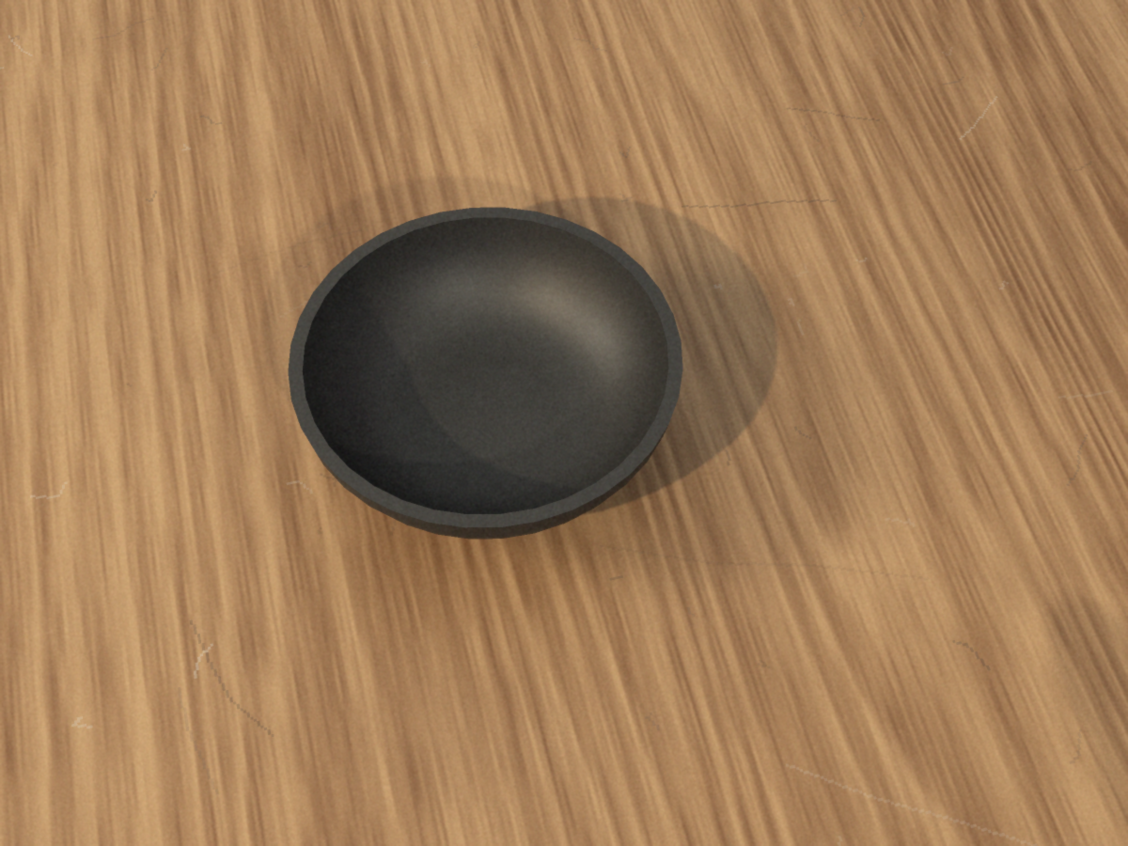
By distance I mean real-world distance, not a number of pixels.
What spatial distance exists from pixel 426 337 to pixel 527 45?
0.335 ft

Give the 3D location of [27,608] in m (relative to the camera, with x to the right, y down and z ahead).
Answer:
(-0.111, 0.038, 0.337)

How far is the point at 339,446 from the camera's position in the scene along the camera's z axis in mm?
343

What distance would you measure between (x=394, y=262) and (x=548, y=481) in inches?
2.41

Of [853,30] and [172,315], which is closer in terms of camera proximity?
[172,315]

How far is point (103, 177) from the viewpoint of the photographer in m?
0.40

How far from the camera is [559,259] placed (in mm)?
366

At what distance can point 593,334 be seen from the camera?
1.200ft

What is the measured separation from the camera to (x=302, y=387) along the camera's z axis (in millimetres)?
337

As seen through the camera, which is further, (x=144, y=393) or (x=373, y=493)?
(x=144, y=393)

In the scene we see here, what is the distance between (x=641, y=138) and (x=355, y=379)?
10.4cm

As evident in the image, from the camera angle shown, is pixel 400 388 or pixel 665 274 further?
pixel 665 274

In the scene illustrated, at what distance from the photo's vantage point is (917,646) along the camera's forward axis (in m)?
0.33

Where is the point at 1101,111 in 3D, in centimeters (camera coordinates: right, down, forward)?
(13.8, -8.0, 41.6)

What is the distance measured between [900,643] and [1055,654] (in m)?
0.03

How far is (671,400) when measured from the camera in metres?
0.34

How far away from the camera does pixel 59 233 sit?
392mm

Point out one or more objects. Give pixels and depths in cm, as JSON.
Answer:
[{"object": "bowl", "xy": [485, 371], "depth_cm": 36.5}]
